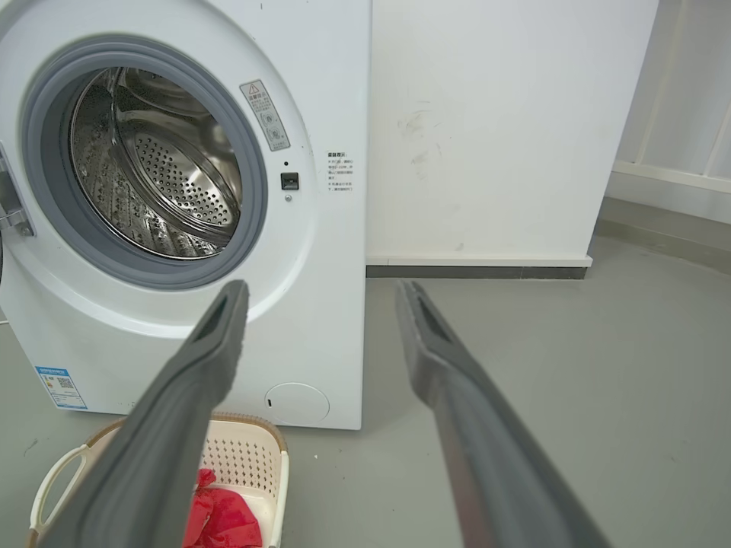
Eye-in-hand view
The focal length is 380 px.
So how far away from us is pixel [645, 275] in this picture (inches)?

49.6 inches

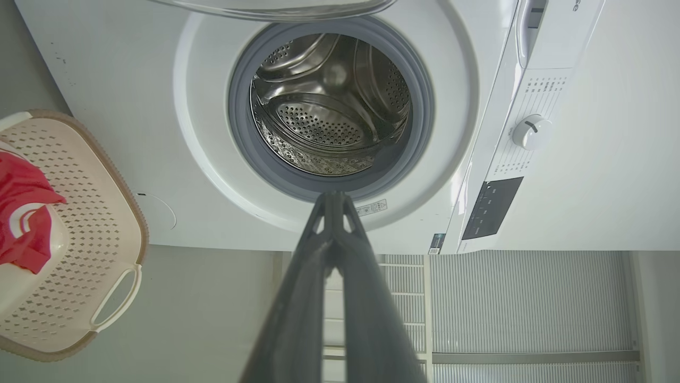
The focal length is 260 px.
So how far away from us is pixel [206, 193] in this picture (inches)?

20.8 inches

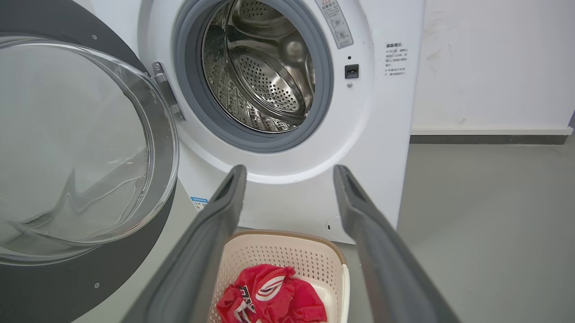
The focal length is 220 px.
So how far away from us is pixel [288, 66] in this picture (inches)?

30.8 inches

